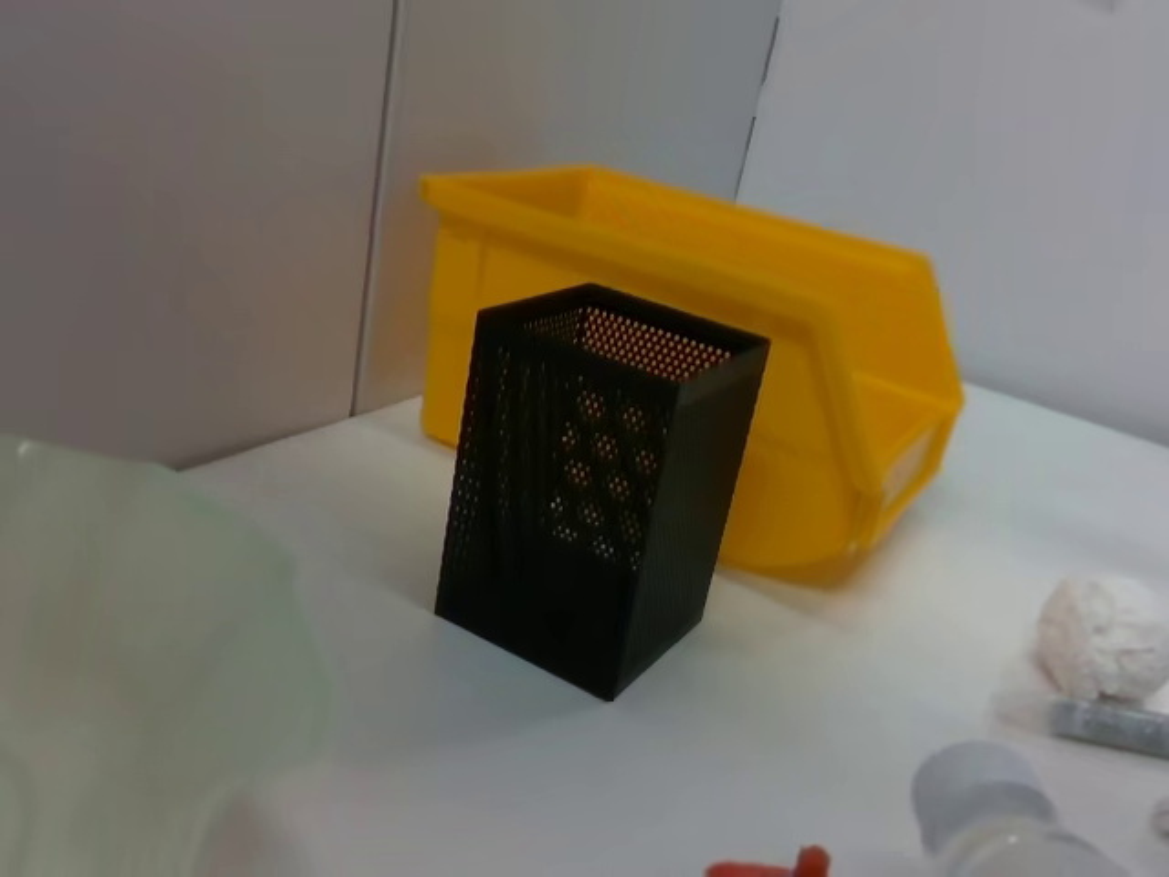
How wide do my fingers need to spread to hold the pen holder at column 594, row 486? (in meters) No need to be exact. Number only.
0.10
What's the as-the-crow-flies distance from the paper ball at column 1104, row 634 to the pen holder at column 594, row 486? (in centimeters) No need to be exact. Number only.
19
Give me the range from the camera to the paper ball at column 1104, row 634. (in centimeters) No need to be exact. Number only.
39
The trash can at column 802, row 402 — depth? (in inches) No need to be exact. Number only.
16
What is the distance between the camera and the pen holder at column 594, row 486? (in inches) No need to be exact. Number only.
13
